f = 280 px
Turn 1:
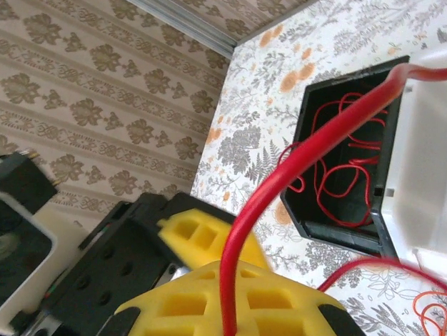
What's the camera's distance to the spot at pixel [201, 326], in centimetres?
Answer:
About 6 cm.
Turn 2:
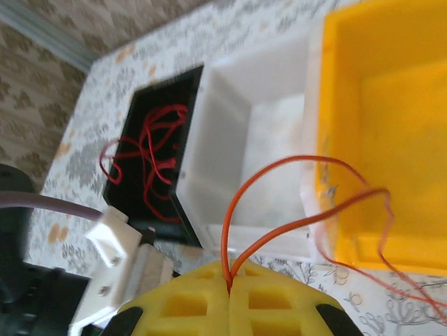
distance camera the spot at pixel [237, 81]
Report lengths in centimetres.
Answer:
It's 29 cm away.
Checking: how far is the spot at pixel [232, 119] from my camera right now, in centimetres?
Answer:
Roughly 30 cm.
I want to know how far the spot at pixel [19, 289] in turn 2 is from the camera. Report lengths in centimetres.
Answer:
Its depth is about 18 cm.
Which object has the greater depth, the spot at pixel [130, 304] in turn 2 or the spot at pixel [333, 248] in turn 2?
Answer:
The spot at pixel [333, 248] in turn 2 sits farther back.
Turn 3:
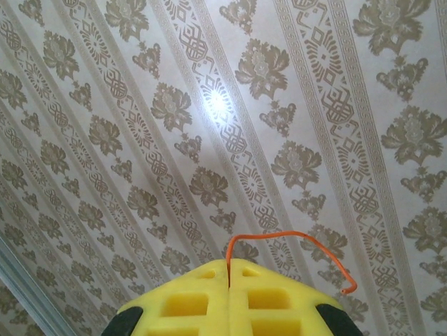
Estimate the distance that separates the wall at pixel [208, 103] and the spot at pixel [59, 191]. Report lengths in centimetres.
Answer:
My estimate is 39 cm.
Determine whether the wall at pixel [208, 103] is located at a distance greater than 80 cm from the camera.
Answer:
no
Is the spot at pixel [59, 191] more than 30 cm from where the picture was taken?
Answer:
yes
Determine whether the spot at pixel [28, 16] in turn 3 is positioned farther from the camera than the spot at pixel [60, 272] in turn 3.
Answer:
no
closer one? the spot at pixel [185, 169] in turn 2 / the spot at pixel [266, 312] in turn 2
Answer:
The nearer one is the spot at pixel [266, 312] in turn 2.
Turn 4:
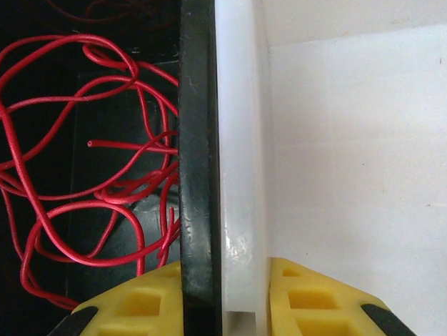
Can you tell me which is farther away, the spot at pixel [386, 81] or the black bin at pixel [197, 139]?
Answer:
The spot at pixel [386, 81] is farther.
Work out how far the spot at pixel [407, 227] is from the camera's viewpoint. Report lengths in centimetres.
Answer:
13 cm or so.
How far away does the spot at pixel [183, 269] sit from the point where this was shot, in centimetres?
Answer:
About 7 cm.
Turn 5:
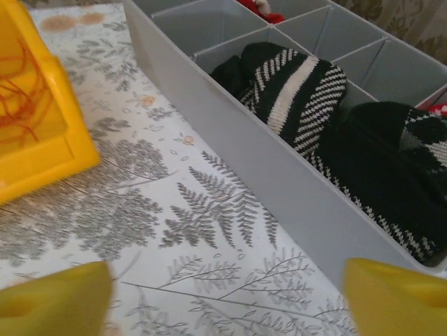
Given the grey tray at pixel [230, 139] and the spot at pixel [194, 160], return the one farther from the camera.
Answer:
I think the spot at pixel [194, 160].
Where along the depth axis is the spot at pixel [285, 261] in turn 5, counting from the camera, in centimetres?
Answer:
The spot at pixel [285, 261] in turn 5 sits about 20 cm away.
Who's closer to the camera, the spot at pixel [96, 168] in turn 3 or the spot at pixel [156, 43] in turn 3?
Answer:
It looks like the spot at pixel [156, 43] in turn 3 is nearer.
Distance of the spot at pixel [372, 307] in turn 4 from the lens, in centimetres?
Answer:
The depth is 6 cm.
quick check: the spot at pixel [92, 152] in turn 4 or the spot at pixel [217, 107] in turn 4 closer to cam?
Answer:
The spot at pixel [217, 107] in turn 4, by the look of it.
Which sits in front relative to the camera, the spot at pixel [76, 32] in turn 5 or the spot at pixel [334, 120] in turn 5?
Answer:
Looks like the spot at pixel [334, 120] in turn 5.
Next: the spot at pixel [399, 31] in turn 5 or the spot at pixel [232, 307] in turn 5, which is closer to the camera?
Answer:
Should be the spot at pixel [232, 307] in turn 5.
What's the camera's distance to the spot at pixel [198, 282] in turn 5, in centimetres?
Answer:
That's 19 cm.
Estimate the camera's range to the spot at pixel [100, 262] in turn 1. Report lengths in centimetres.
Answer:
Approximately 13 cm.
